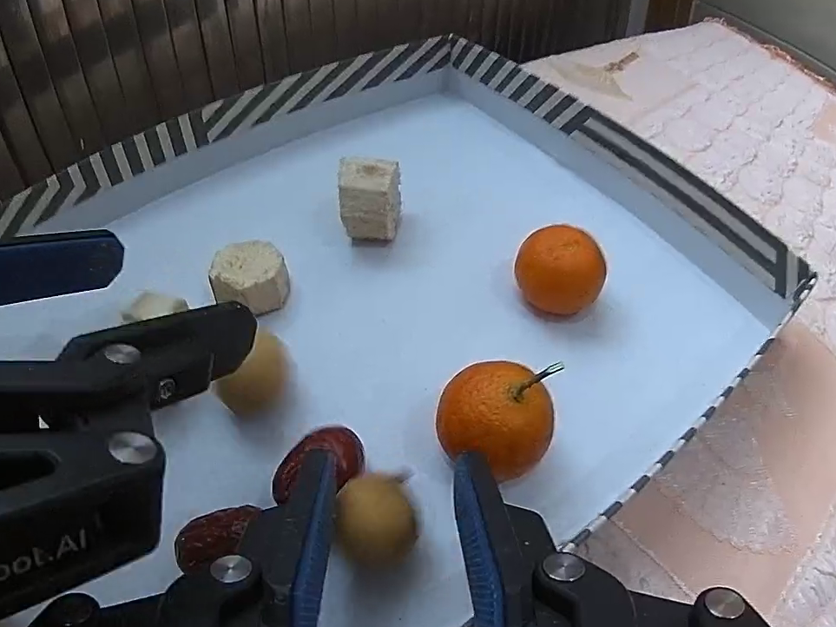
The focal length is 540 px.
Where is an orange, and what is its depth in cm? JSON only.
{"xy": [494, 410], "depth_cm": 12.9}
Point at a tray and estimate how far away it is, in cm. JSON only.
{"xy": [499, 155], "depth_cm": 24.7}
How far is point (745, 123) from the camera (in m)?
0.291
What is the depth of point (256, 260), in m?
0.183
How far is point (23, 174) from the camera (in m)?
0.290
